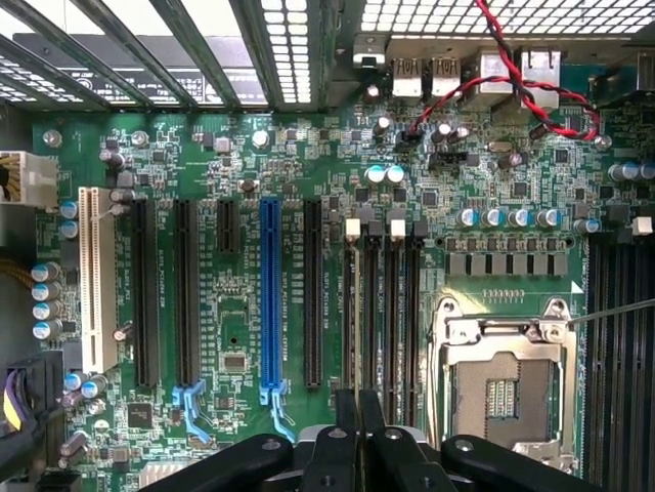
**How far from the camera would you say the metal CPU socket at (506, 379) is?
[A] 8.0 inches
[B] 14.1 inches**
A

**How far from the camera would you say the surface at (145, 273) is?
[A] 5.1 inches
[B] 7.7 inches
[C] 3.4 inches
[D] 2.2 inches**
B

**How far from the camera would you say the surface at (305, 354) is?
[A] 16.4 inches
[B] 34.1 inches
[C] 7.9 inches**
C

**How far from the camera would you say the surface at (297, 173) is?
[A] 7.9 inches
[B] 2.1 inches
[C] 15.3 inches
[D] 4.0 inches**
A

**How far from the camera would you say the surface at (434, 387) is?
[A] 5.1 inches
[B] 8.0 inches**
B

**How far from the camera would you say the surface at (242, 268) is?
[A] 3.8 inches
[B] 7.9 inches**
B

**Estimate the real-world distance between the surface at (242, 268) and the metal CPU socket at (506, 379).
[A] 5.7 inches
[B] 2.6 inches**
A

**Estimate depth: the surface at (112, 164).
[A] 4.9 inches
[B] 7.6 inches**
B

